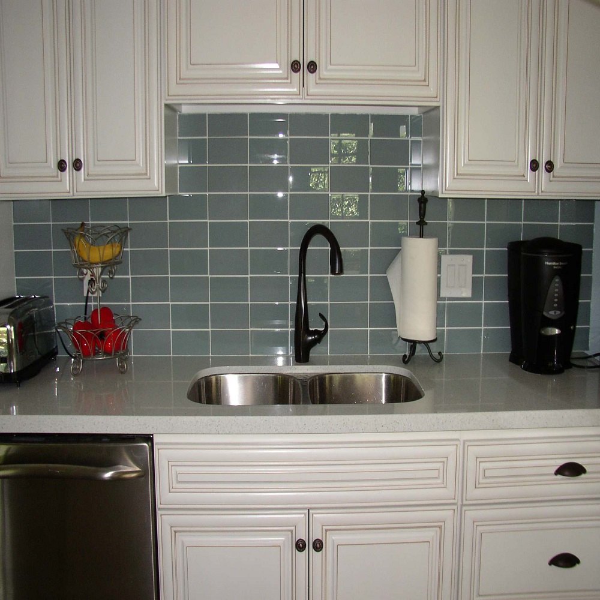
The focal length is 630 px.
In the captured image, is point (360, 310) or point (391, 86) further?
point (360, 310)

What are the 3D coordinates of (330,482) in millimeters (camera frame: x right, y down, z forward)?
(78, 469, 1628)

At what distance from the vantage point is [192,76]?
1810 mm

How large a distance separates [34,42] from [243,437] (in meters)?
1.26

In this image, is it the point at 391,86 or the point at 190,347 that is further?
the point at 190,347

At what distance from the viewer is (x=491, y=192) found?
6.17ft

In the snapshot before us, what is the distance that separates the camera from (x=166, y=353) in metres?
2.19

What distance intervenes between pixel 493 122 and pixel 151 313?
4.12 ft

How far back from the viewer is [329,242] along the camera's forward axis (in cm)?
201

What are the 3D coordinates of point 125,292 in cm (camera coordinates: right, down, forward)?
(-60, -3, 217)

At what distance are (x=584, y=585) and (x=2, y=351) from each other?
172 cm

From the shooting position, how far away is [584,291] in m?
2.22

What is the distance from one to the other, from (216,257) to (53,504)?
3.06ft

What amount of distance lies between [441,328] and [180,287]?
3.00 feet

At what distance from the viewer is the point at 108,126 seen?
183 cm

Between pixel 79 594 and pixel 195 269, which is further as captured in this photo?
pixel 195 269

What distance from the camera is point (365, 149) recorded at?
2125mm

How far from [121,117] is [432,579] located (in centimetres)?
154

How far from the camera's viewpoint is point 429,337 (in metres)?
2.03

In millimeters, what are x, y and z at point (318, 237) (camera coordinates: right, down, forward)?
(62, -213, 2150)

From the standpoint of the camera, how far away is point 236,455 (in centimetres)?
161
